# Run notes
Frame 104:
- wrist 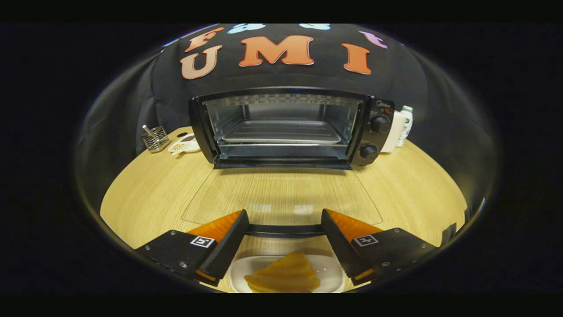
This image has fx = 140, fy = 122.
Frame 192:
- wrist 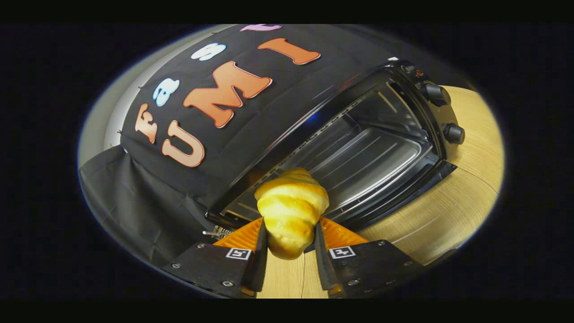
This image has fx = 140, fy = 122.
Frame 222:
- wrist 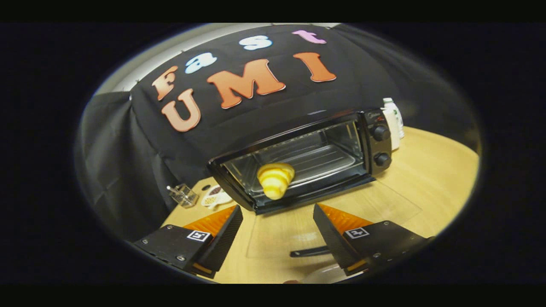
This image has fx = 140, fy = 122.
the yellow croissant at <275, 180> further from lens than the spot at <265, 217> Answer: no
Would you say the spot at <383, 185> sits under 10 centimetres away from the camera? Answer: no
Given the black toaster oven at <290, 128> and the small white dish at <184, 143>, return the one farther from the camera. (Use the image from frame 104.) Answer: The small white dish is deeper.
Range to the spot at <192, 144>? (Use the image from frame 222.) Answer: I'd say 72.8 centimetres.
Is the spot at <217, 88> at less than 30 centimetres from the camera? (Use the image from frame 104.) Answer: no
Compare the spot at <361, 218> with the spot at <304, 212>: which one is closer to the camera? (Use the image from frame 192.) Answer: The spot at <304, 212> is closer.
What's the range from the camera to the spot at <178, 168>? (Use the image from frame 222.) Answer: It's about 78.6 centimetres away.
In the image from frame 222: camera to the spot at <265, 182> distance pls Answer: Somewhere near 25.2 centimetres.
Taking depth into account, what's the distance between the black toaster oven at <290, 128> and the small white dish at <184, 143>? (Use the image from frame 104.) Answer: ~37.4 centimetres
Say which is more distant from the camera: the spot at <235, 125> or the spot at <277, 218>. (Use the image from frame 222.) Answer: I think the spot at <235, 125>.
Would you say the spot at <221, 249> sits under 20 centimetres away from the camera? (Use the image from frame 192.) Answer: yes
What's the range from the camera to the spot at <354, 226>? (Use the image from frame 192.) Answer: The spot at <354, 226> sits about 17.4 centimetres away.
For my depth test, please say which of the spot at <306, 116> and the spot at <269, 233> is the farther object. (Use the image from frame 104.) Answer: The spot at <306, 116>.
